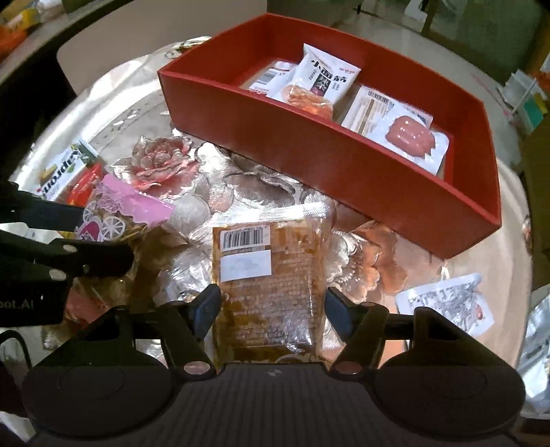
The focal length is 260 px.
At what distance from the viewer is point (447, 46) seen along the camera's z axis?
1.003m

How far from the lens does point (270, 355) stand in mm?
125

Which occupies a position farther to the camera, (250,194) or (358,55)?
(358,55)

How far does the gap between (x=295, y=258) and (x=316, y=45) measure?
266mm

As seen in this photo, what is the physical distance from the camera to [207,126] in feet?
0.658

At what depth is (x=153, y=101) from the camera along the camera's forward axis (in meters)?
0.246

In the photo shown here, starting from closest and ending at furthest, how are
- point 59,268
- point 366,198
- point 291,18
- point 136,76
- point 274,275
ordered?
point 59,268, point 274,275, point 366,198, point 291,18, point 136,76

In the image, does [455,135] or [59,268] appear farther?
[455,135]

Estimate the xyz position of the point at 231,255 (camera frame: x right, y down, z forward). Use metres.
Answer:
(-0.026, 0.013, 0.148)

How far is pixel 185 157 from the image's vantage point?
0.700 feet

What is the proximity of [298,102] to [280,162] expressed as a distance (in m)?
0.063

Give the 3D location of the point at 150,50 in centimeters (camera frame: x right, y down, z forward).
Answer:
(-21.6, -31.9, 32.3)

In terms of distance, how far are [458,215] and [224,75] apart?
25.9cm

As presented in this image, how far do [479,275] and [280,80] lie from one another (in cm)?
27.8

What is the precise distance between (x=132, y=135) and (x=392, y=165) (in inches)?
9.58

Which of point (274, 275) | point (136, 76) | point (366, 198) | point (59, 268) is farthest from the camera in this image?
point (136, 76)

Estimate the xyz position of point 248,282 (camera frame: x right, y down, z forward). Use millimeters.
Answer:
(-15, 27, 141)

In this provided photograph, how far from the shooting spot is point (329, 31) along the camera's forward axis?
225 millimetres

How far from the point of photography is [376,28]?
987 millimetres

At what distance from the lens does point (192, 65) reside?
191 millimetres

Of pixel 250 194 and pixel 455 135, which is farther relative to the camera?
pixel 455 135

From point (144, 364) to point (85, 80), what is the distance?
40.5 centimetres

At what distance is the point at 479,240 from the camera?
0.465 ft
